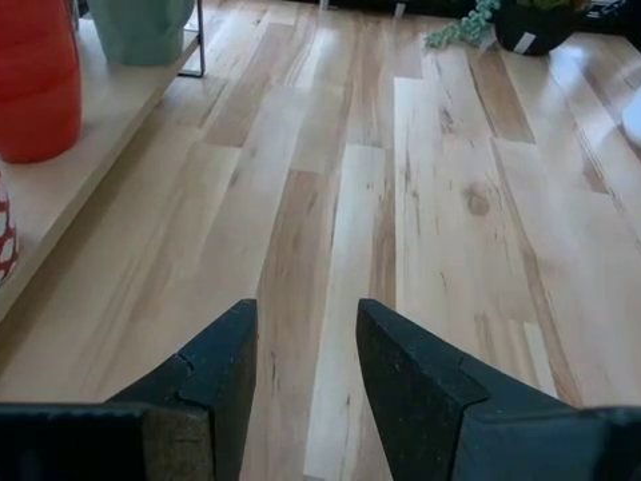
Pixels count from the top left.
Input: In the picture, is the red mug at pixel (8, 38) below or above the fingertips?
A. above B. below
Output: A
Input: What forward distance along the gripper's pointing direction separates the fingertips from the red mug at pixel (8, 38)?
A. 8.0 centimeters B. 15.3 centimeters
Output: B
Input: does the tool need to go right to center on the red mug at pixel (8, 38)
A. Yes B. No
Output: B
